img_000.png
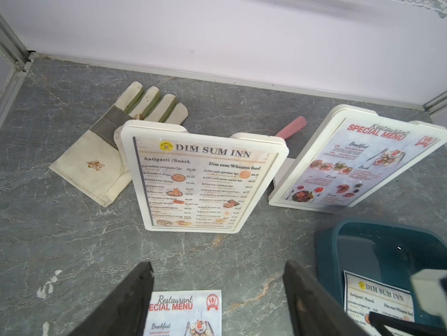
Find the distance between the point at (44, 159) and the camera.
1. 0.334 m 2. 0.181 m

1.

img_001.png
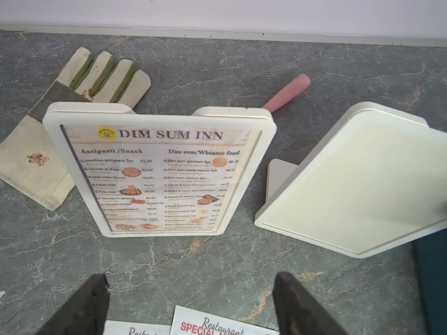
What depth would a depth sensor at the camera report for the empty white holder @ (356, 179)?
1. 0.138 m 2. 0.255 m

2.

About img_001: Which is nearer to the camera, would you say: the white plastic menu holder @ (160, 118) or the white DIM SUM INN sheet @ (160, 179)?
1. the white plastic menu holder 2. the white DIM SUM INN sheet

1.

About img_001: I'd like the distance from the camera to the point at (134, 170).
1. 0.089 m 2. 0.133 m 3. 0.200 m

3.

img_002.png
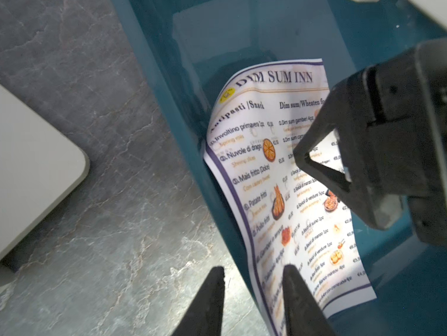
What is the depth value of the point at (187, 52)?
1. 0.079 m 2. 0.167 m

2.

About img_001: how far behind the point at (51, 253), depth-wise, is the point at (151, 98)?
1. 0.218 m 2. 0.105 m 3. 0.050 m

2.

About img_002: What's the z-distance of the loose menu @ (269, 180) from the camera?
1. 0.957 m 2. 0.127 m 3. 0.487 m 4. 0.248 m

2.

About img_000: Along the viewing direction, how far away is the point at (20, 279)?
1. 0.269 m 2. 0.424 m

1.

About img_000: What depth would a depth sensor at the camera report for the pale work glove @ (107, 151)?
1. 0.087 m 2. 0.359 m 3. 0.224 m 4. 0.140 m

2.

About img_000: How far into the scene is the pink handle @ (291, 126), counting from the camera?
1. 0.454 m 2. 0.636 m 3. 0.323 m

1.

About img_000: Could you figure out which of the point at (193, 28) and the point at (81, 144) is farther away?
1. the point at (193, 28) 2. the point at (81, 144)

1.

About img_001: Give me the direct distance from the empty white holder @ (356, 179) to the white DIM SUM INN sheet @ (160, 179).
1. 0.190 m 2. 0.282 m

1.

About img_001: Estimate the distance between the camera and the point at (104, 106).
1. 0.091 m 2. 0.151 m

2.

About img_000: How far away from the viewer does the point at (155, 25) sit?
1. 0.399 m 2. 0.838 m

1.

